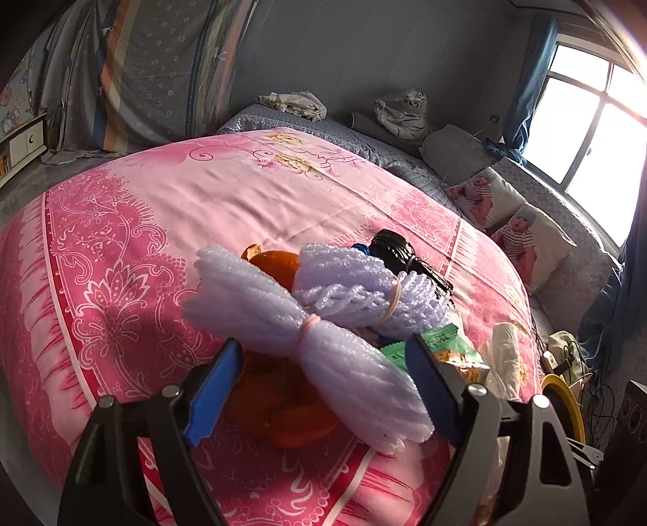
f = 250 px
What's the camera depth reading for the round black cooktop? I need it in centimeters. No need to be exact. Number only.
Round black cooktop not found.

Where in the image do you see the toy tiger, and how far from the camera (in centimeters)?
No toy tiger in view.

Is the spot at (190, 104) located more distant from the camera compared to the green packet? Yes or no?
Yes.

Which one is closer to the lens, the spot at (447, 106) or the spot at (239, 79), in this image?
spot at (239, 79)

